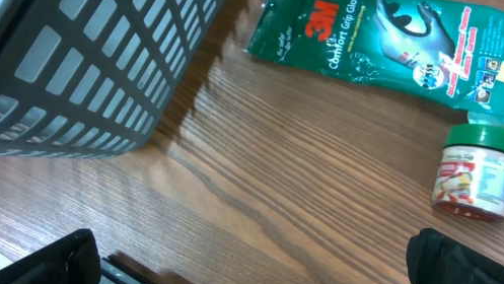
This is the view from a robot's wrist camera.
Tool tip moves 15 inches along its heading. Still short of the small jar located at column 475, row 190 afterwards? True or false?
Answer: false
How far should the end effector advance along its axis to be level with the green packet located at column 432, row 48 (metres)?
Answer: 0.301 metres forward.
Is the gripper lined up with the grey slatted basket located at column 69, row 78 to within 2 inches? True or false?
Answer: false
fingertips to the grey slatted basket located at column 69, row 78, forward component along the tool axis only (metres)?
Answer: 0.107 metres ahead.
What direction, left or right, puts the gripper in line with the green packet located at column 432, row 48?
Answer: Should be right.
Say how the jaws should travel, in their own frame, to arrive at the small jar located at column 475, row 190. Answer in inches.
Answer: Go 8.0 inches right, 4.4 inches down and 7.1 inches forward.
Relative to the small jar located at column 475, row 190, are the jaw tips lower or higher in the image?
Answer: In the image, the jaw tips appear lower than the small jar located at column 475, row 190.
